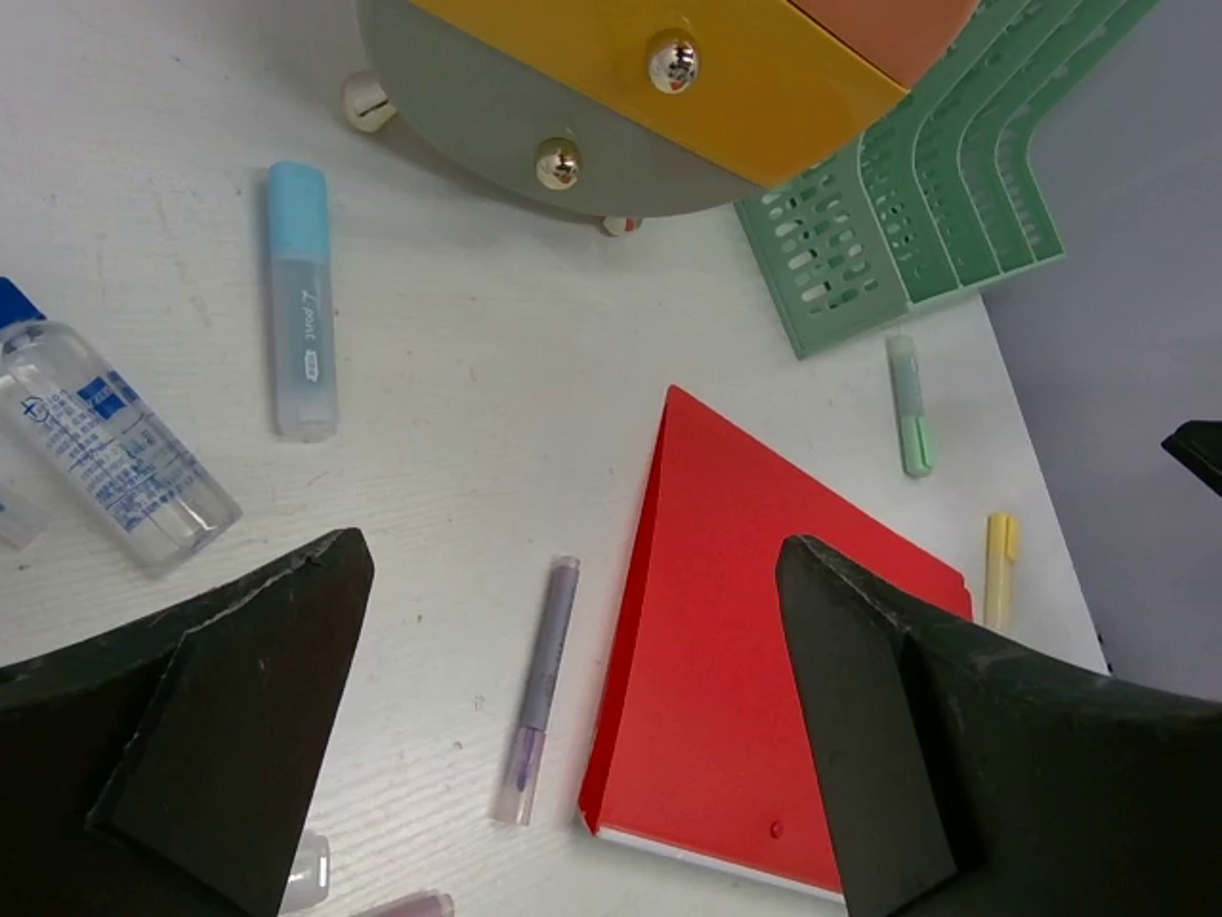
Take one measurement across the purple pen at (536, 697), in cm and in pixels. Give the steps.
Physical span: about 11.8 cm
Endpoints: (510, 821), (566, 558)
Span in pixels = sqrt((566 - 510)^2 + (821 - 558)^2) = 269 px
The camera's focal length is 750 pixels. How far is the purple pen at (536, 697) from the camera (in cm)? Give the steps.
Distance = focal length * physical span / span in pixels = 750 * 11.8 / 269 = 32.9 cm
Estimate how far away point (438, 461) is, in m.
0.341
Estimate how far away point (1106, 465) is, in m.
0.750
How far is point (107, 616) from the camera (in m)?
0.251
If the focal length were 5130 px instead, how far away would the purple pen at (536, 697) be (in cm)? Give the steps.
Distance = focal length * physical span / span in pixels = 5130 * 11.8 / 269 = 225.0 cm
